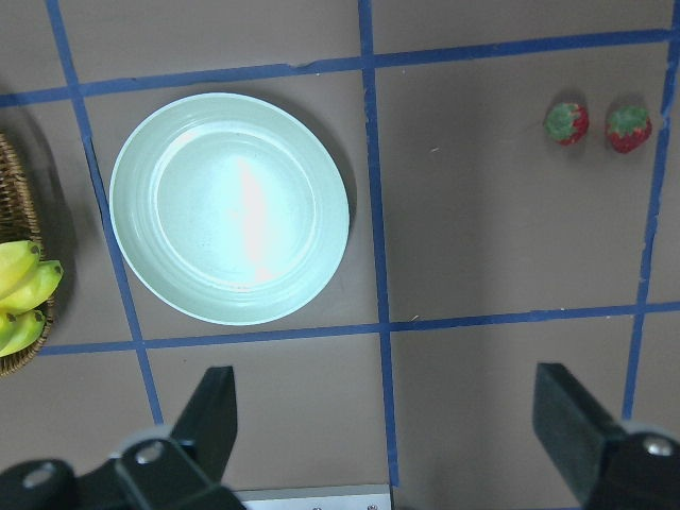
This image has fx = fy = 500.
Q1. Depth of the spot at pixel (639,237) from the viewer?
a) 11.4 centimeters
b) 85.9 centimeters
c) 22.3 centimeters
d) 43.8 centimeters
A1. d

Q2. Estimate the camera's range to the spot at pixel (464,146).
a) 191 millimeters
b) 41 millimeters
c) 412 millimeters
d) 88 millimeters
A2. c

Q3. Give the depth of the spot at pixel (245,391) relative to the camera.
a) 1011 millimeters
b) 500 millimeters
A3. b

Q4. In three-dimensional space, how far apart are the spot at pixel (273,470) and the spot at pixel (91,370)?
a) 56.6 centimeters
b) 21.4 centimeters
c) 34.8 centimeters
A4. b

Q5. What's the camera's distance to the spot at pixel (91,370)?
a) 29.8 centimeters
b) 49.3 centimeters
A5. b

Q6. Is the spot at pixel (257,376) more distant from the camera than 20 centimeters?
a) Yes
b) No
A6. a

